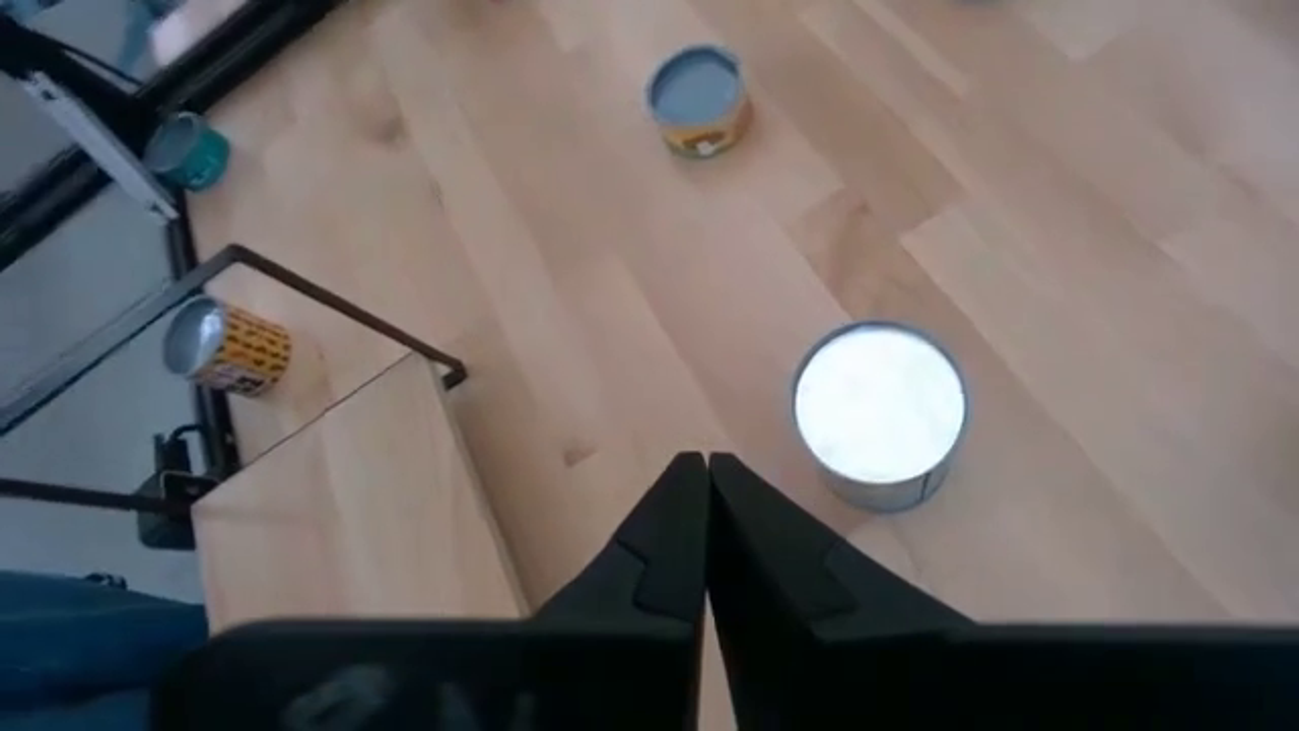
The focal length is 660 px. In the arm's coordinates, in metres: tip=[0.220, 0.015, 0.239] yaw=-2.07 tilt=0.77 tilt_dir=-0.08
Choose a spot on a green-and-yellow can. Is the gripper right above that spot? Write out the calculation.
Green-and-yellow can: pixel (701, 108)
Going straight down, the gripper lands at: (853, 549)
Error right in the picture ≈ -0.066 m
Error up in the picture ≈ 0.270 m
Picture right, in the arm's axes = (cos(yaw), sin(yaw)) = (cos(-2.07), sin(-2.07)) = (-0.479, -0.878)
Picture up, in the arm's axes = (-sin(yaw), cos(yaw)) = (0.878, -0.479)
Move = error right × picture right + error up × picture up = -0.066 × (-0.479, -0.878) + 0.270 × (0.878, -0.479) = (0.269, -0.071) m
Goal = tip + move = (0.220, 0.015) + (0.269, -0.071) = (0.489, -0.056) m
Length of the move = √(0.269² + (-0.071)²) = 0.278 m
Lined up (within 0.02 m)? 0.278 ≥ 0.02, so no
